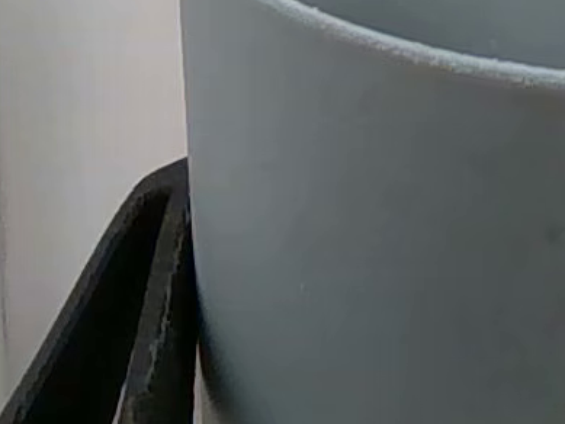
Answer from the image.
what is distance of the cup located at (475, 273) to the camera
Options: 0.08 meters | 0.05 meters
Answer: 0.08 meters
If you measured from the camera, would the spot at (234, 340) or the spot at (526, 254) be closer?
Options: the spot at (526, 254) | the spot at (234, 340)
Answer: the spot at (526, 254)
Which one is more distant from the lens: the spot at (548, 29) or the spot at (375, 353)?
Options: the spot at (375, 353) | the spot at (548, 29)
Answer: the spot at (548, 29)
